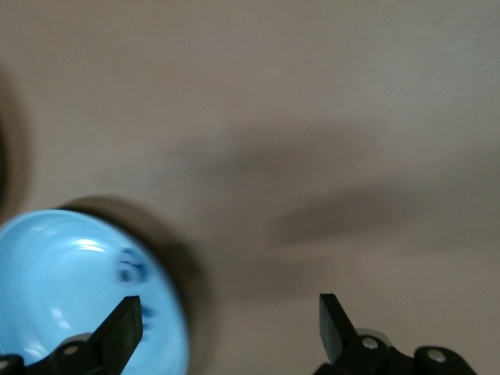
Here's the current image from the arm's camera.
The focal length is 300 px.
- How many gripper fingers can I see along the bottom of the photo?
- There are two gripper fingers in view.
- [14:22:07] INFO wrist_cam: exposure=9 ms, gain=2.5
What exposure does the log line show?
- 9 ms
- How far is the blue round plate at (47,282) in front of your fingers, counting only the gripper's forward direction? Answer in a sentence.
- That'd be 10.2 cm.
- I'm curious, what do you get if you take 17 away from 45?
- 28
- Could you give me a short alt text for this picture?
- Plate near a robot gripper
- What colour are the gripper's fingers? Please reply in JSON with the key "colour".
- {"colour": "black"}
